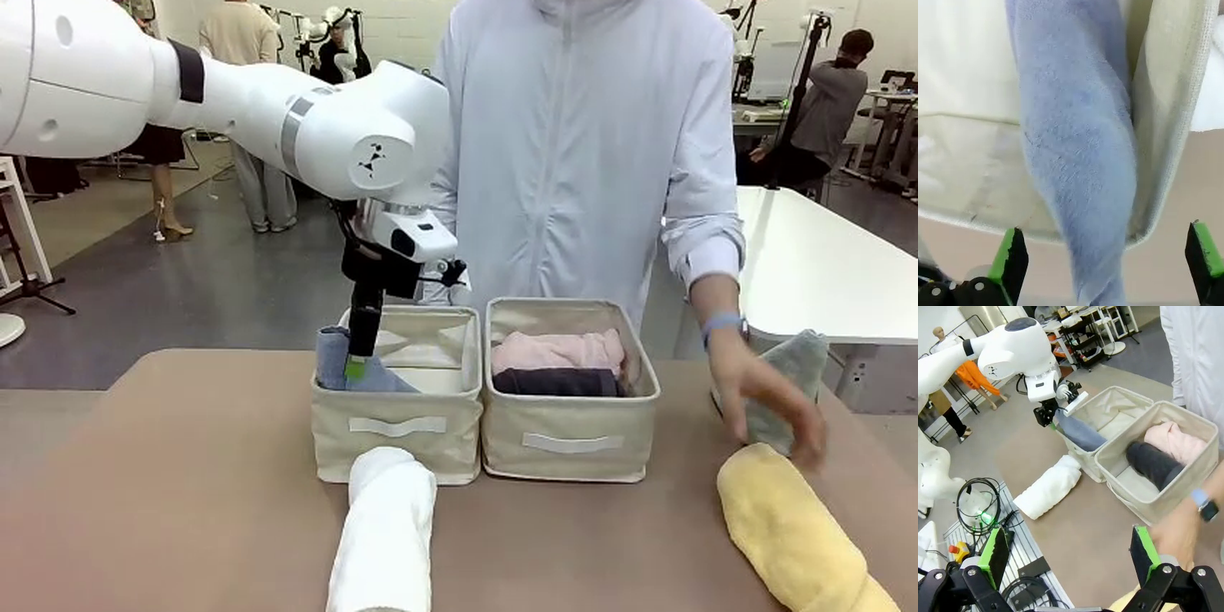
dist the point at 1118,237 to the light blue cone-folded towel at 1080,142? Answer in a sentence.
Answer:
From the point at 1118,237 to the light blue cone-folded towel at 1080,142 it is 5.3 centimetres.
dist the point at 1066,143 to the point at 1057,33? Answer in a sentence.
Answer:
From the point at 1066,143 to the point at 1057,33 it is 6.9 centimetres.
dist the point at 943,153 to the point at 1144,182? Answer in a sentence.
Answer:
From the point at 943,153 to the point at 1144,182 it is 19.2 centimetres.
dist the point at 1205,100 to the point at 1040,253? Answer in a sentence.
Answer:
From the point at 1205,100 to the point at 1040,253 it is 36.0 centimetres.
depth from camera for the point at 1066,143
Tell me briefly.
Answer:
The scene depth at the point at 1066,143 is 15.8 centimetres.
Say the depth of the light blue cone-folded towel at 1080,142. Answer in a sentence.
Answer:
The distance between the lens and the light blue cone-folded towel at 1080,142 is 15.7 centimetres.
